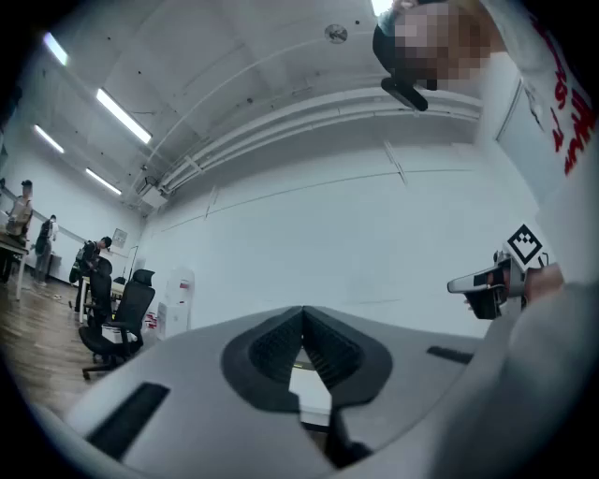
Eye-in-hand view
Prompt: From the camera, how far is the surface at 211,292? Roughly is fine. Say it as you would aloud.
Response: One hundred twenty-four centimetres.

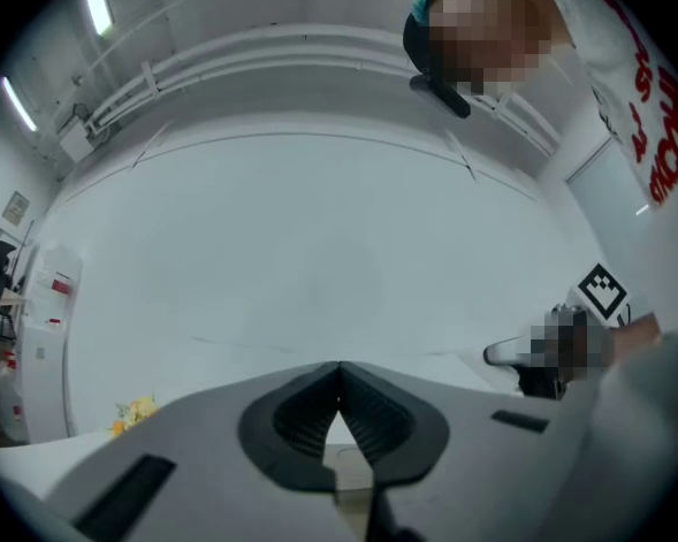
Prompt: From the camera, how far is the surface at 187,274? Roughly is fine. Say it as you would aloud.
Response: Forty-nine centimetres.

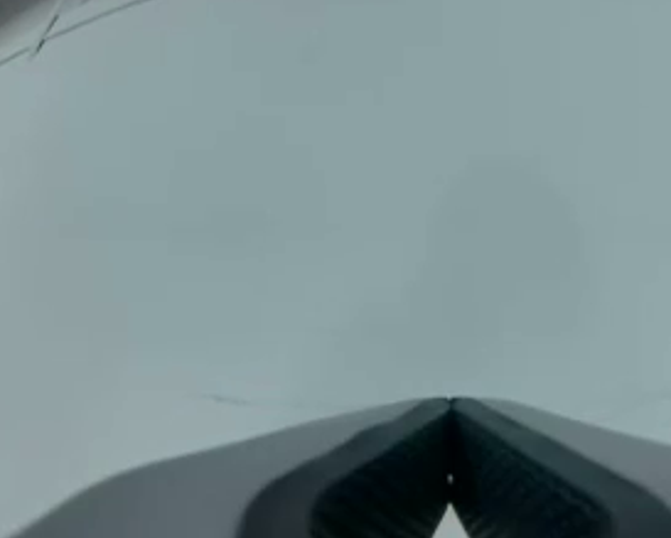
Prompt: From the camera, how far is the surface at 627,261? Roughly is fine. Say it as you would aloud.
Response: Forty-three centimetres.

